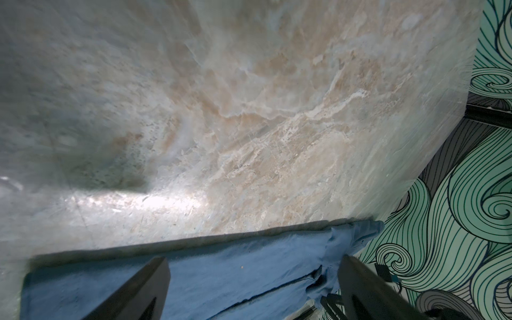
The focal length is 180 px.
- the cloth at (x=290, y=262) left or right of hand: Right.
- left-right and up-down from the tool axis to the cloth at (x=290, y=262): 2.3 inches to the right, 6.4 inches down.
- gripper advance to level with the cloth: 4.6 inches.
